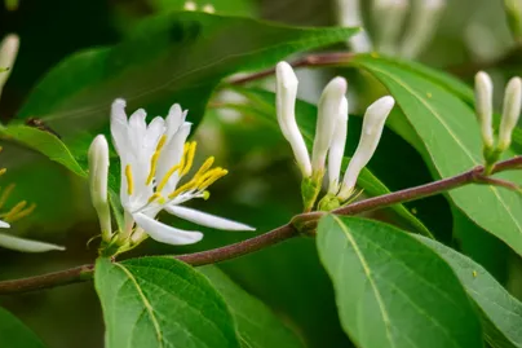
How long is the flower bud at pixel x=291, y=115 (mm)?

15 mm.

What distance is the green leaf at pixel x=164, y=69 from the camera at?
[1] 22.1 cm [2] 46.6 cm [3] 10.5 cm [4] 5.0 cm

1

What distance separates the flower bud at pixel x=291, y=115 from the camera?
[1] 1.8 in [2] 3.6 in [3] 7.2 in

3

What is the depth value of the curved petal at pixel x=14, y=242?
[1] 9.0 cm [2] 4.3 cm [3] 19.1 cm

3

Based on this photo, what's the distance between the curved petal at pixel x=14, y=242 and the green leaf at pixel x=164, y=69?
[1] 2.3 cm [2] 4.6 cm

2

